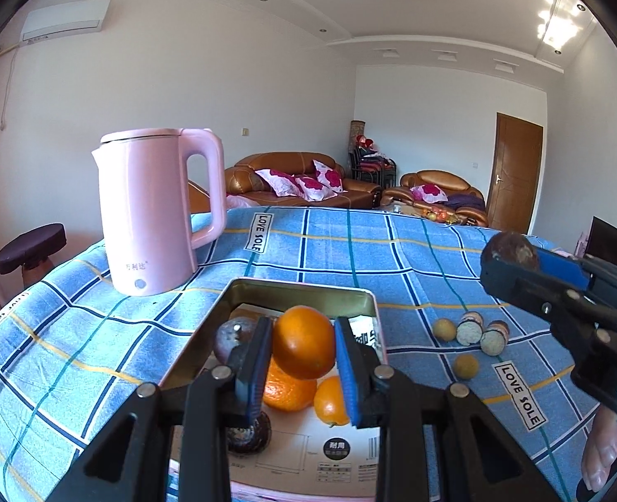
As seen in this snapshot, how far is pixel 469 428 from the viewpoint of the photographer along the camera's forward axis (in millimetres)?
46

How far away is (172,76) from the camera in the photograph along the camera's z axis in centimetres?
164.2

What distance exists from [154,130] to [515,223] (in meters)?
4.711

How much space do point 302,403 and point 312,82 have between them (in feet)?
13.004

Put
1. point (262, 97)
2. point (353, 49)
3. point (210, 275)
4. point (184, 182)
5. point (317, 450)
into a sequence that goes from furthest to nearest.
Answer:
point (353, 49) > point (262, 97) > point (210, 275) > point (184, 182) > point (317, 450)

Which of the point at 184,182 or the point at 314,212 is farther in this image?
the point at 314,212

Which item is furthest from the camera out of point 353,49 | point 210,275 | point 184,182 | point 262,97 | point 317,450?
point 353,49

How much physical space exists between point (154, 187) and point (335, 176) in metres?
3.112

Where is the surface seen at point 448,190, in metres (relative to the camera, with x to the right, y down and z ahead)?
(2.097, -0.910, 3.292)

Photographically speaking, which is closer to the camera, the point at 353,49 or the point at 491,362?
the point at 491,362

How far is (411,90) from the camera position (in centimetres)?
352.4

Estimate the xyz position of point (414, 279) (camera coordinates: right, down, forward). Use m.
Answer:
(0.156, 0.042, 0.348)

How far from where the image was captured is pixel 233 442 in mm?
120

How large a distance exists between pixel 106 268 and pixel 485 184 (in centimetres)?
456.0

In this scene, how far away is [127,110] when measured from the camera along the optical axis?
4.742 ft

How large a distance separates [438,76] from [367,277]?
4.680 meters

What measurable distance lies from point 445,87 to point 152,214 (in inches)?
186.50

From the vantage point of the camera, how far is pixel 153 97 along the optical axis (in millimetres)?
1588

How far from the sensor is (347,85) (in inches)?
151.11

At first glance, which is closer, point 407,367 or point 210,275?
point 407,367

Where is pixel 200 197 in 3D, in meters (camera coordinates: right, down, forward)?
(-0.499, -0.251, 1.079)

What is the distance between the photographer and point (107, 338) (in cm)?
19.7

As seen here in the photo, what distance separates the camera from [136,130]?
0.728 feet
